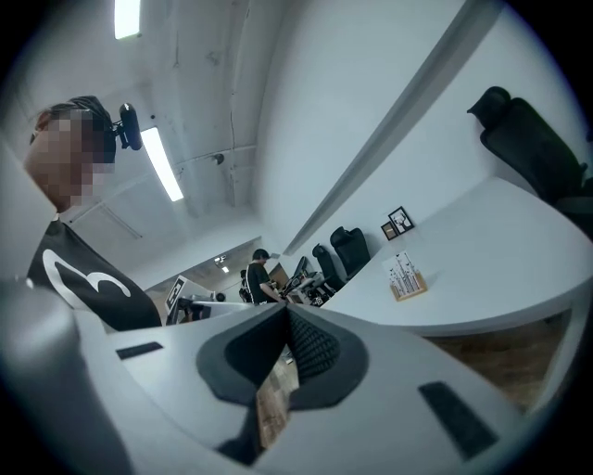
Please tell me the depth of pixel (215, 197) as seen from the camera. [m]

It's roughly 2.894 m from the lens.

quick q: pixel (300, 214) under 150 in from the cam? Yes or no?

Yes.

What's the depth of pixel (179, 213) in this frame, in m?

It's about 2.561 m away.

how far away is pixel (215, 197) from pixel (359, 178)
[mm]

Around 2965 mm, point to point.

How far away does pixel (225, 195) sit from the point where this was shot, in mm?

I'd estimate 3045 mm.

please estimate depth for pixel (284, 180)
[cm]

About 191.9 cm.

